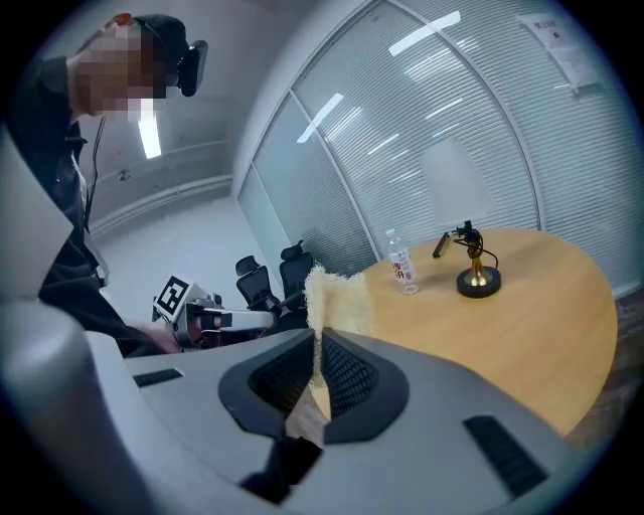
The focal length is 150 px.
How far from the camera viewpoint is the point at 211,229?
231.5cm

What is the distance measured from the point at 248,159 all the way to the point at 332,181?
1.410 metres

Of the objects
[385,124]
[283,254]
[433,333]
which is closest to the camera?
[433,333]

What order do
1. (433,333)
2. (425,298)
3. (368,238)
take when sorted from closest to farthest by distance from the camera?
(433,333), (425,298), (368,238)

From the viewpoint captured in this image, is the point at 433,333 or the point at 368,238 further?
the point at 368,238

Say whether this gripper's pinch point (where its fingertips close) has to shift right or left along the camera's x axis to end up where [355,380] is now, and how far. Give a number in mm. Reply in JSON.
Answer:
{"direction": "right", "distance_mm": 23}

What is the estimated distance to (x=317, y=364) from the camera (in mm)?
100

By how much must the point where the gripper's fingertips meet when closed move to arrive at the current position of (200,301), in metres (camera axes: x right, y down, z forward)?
(-0.176, 0.018, 0.080)

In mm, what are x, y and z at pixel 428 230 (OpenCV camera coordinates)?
(657, -145, 830)

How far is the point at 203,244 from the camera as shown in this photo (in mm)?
2210

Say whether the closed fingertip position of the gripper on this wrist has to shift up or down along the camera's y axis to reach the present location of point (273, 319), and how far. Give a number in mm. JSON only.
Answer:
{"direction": "down", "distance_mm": 44}

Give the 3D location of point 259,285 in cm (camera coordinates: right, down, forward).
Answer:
(-79.0, 38.8, 179.1)

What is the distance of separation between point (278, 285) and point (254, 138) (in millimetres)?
2293

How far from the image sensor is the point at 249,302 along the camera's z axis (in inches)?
64.00

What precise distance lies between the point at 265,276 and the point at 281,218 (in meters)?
0.770

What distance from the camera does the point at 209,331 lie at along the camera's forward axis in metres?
0.176

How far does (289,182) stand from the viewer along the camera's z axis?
4.946 feet

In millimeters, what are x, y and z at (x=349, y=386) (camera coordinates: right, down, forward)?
(14, 71, 65)

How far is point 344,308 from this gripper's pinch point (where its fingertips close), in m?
0.031

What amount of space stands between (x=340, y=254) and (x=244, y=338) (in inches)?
51.56

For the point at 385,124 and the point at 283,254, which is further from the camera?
the point at 283,254

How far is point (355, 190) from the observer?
1075mm

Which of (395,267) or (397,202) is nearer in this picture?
(395,267)

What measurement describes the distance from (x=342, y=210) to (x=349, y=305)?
47.16 inches

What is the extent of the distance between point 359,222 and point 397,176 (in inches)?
17.91

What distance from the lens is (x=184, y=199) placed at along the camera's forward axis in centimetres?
210.9

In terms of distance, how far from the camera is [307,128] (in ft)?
3.547
